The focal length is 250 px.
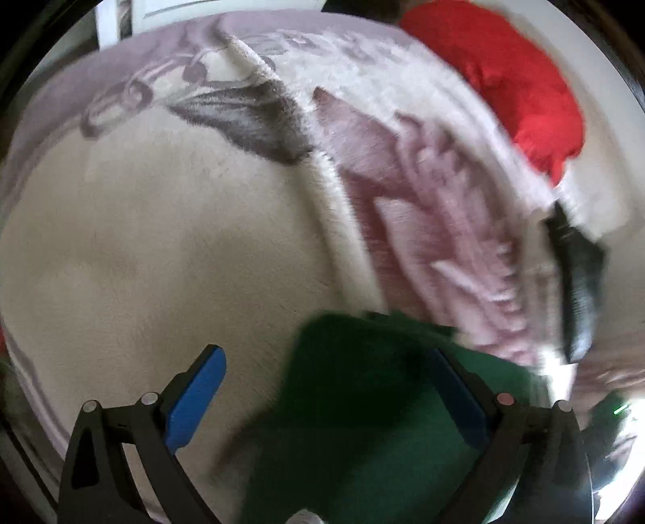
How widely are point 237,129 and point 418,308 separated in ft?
0.78

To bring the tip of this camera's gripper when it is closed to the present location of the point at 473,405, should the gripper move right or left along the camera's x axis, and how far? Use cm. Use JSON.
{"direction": "right", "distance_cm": 4.8}

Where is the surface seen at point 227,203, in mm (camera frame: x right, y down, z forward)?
(-74, -50, 172)

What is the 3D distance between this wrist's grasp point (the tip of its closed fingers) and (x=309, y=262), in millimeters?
67

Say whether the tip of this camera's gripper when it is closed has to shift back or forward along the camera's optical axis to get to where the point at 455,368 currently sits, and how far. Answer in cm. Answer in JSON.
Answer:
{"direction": "back", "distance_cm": 5.1}

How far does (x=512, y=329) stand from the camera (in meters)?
0.29

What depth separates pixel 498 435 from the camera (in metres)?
0.04

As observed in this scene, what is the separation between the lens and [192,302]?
149 millimetres

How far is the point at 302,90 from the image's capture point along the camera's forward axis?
0.24m

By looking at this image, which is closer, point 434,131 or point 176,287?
point 176,287

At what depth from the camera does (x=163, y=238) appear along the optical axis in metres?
0.15

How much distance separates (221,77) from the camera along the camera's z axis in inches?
8.09

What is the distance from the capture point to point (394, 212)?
0.750ft

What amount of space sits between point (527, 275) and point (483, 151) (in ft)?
0.86

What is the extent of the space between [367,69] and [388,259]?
340 millimetres

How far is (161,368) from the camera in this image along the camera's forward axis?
0.427ft

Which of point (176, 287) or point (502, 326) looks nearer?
point (176, 287)

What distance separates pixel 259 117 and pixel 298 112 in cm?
3.9

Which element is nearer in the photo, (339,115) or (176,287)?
(176,287)

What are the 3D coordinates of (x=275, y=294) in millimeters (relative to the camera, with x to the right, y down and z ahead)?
(-35, 17, 169)

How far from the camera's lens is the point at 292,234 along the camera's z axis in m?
0.18

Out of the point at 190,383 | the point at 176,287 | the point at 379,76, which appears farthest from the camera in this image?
the point at 379,76

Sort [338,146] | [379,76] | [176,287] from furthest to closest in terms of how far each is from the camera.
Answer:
[379,76], [338,146], [176,287]

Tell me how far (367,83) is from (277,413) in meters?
0.42

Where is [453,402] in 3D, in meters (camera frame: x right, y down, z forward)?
(0.047, 0.049, 0.072)

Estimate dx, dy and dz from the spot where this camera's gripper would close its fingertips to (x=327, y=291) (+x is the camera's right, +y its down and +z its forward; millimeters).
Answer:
(2, -19, 53)

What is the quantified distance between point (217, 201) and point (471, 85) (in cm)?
81.3
